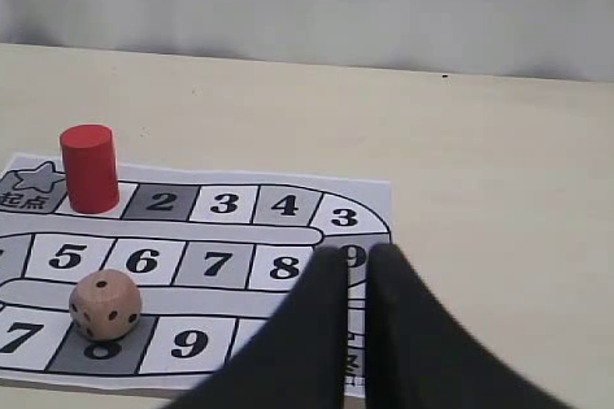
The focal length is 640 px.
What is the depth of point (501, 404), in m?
0.07
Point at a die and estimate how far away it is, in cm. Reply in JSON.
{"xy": [105, 304], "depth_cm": 34.6}
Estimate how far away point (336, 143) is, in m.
0.57
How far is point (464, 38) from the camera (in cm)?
70.4
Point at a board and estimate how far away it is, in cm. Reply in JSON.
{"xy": [225, 204], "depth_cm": 47.7}
